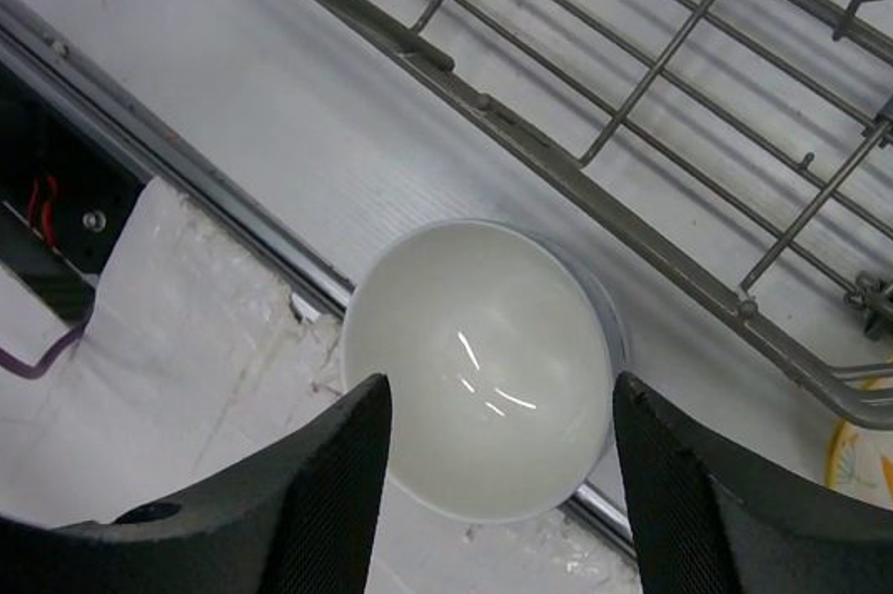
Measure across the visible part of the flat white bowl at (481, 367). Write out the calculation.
True size ≈ 11.6 cm
Opposite edges: (425, 225), (555, 507)
Apparent size = √((555 − 425)² + (507 − 225)²) = 311 px
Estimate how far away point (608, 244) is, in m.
0.320
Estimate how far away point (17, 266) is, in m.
0.445
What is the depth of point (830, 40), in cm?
28.4
